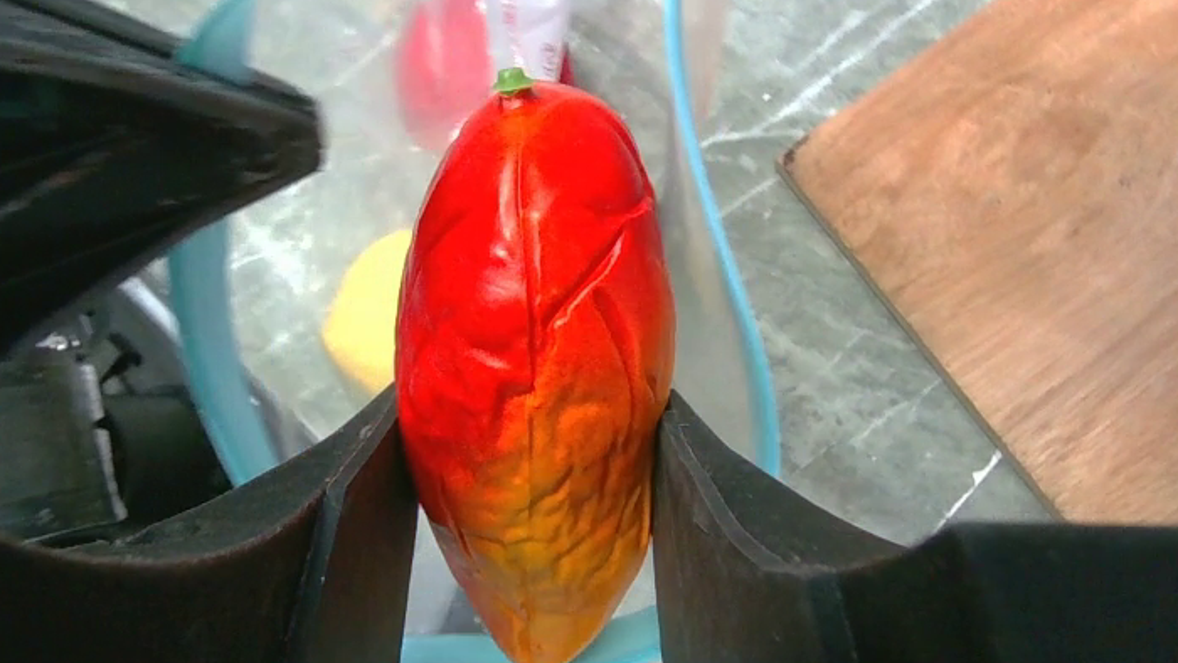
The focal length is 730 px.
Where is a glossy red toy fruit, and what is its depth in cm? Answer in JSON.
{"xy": [535, 290], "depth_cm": 10.1}
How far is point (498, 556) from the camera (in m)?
0.118
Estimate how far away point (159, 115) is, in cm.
11.7
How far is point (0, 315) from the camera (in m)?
0.117
